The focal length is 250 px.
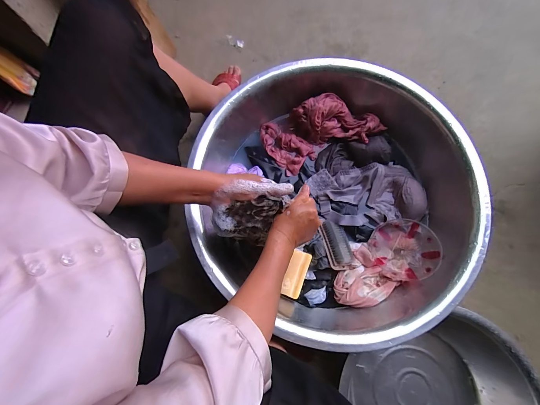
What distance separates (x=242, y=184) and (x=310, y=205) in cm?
13.0

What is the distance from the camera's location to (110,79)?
0.36m

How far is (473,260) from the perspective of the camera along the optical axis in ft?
1.67

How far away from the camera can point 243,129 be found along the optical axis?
0.68m

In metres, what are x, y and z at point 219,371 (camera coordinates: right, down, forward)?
(-0.048, 0.163, 0.242)

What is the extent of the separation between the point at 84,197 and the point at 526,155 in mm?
1161

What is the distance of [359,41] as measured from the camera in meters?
0.92

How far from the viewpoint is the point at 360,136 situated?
0.67m

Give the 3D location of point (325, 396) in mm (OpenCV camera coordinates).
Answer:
(65, 229, 296)

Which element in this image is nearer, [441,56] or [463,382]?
[463,382]

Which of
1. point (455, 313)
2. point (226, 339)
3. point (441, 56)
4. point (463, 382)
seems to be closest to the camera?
point (226, 339)

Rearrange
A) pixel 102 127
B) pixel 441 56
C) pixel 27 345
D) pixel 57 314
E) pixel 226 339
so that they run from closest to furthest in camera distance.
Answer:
pixel 27 345 → pixel 57 314 → pixel 226 339 → pixel 102 127 → pixel 441 56

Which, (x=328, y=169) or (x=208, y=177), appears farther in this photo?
(x=328, y=169)

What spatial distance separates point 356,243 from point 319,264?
11.4cm

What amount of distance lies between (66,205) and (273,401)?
0.991ft

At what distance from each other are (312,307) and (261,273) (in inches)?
10.85

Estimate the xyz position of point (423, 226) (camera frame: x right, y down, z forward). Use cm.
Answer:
(37.6, 5.9, 61.3)

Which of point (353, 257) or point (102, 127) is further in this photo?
point (353, 257)

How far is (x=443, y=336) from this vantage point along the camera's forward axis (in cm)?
61.4

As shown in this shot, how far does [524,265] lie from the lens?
2.282ft

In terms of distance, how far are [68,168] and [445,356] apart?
86.2cm

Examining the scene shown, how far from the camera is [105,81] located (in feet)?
1.19

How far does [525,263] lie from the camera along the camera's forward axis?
0.70 meters
